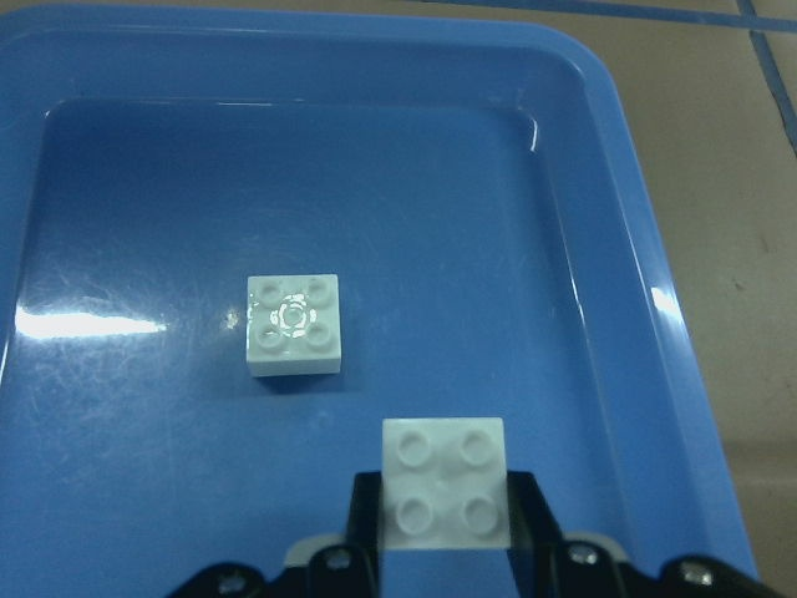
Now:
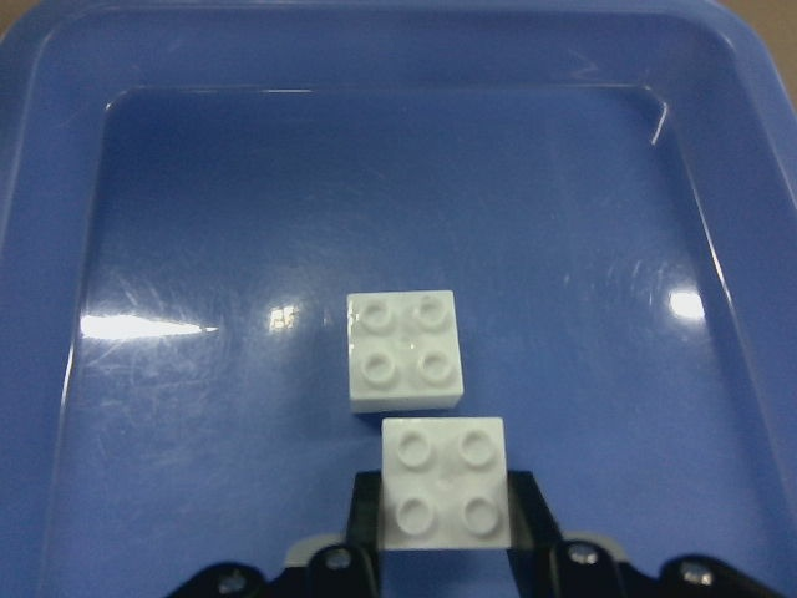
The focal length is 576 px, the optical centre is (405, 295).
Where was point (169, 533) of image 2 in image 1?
[92, 474]
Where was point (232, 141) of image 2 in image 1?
[158, 146]
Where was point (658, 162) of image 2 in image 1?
[526, 171]
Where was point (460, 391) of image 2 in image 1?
[338, 355]
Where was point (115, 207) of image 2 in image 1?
[51, 201]
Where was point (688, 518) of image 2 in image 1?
[527, 461]
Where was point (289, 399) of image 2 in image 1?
[199, 364]
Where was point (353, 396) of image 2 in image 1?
[249, 360]
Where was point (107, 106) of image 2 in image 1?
[46, 114]
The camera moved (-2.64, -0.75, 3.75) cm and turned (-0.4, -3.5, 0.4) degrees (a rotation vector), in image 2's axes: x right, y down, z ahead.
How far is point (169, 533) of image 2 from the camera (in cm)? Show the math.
In image 1: (92, 474)
Lens distortion: small
Corrected for the turn = (92, 474) rotated by (0.4, 3.5, -0.4) degrees = (138, 466)
Parallax in y = 466 - 533 = -67 px
Pixels from centre = 466 - 295 = 171 px
Depth = (focal length * move down - pixels from centre * move ahead) / parallax = (576 * (-0.75) - 171 * 3.75) / (-67) = (-432 - 641.25) / (-67) = -1073.25 / (-67) = 16.0 cm
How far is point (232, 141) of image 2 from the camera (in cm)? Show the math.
In image 1: (158, 146)
Lens distortion: small
Corrected for the turn = (158, 146) rotated by (0.4, 3.5, -0.4) degrees = (197, 147)
Parallax in x = 197 - 232 = -35 px
Pixels from centre = 197 - 405 = -208 px
Depth = (focal length * move right - pixels from centre * move ahead) / parallax = (576 * (-2.64) - (-208) * 3.75) / (-35) = (-1520.64 - (-780)) / (-35) = -740.64 / (-35) = 21.2 cm
